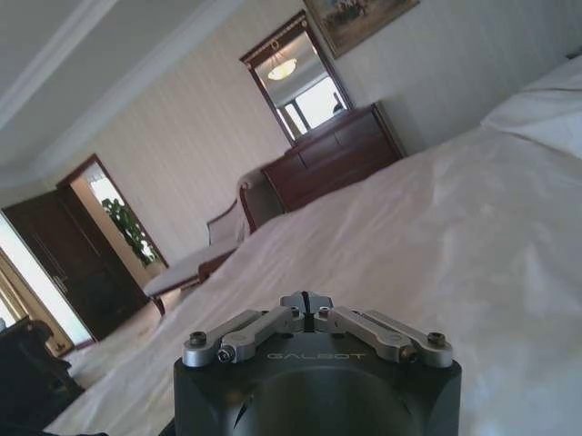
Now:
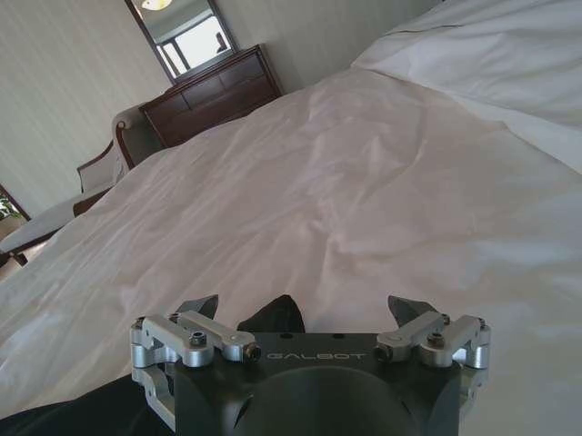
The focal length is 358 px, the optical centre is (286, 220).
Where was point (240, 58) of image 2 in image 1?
[355, 117]
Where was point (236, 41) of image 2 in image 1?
[352, 99]
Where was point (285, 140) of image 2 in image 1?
[406, 229]
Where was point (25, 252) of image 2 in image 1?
[162, 297]
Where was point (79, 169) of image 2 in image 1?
[208, 223]
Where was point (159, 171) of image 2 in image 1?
[273, 243]
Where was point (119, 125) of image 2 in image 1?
[243, 187]
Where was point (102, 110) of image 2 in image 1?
[229, 171]
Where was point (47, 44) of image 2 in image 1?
[191, 120]
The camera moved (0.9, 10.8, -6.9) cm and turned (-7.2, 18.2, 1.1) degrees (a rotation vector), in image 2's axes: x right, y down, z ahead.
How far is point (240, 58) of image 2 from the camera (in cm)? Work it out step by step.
Same point in image 1: (355, 117)
Lens distortion: small
With the camera's turn undone = (355, 117) rotated by (7.2, -18.2, -1.1) degrees = (238, 67)
Parallax in y = 67 - 58 = 9 px, too small to triangulate
Depth by eye ≈ 284.3 cm
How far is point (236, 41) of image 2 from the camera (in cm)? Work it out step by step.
Same point in image 1: (352, 99)
Lens distortion: small
With the camera's turn undone = (352, 99) rotated by (7.2, -18.2, -1.1) degrees = (235, 47)
Parallax in y = 47 - 41 = 6 px, too small to triangulate
Depth by eye ≈ 320.6 cm
